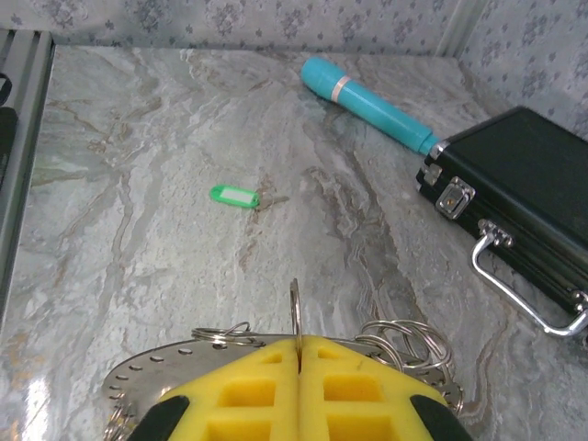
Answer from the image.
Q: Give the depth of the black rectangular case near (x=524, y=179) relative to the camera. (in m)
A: 0.343 metres
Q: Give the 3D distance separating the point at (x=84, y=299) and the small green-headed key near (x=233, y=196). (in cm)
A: 15.3 centimetres
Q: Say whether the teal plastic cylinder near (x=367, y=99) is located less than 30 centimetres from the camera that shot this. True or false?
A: false
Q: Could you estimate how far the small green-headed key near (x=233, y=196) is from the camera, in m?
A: 0.349 metres
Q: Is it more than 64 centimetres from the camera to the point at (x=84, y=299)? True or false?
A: false
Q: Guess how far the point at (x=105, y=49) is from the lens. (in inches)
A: 19.9 inches
